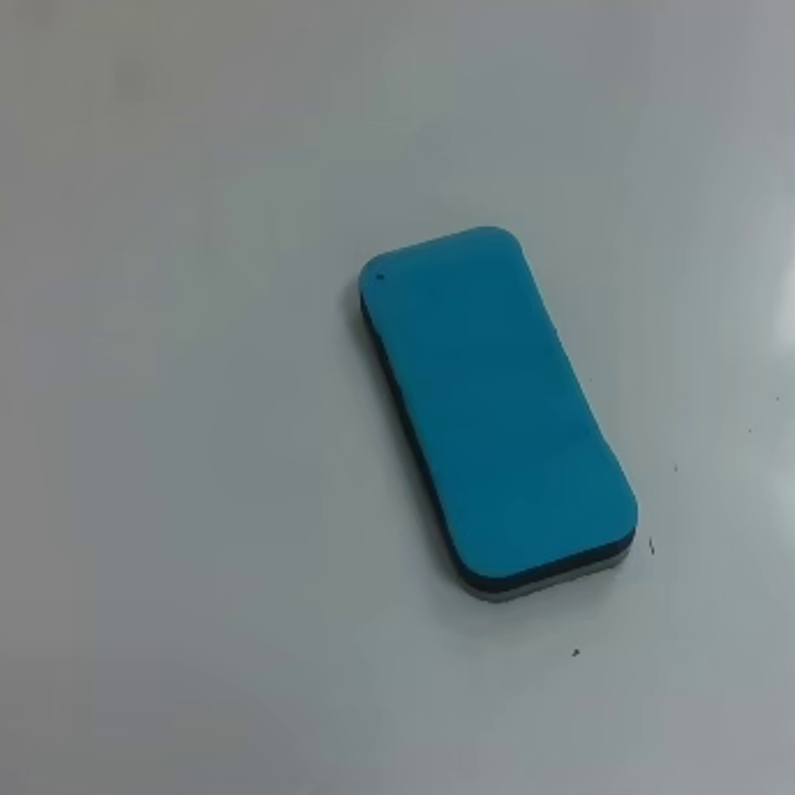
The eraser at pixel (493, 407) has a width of 5 centimetres.
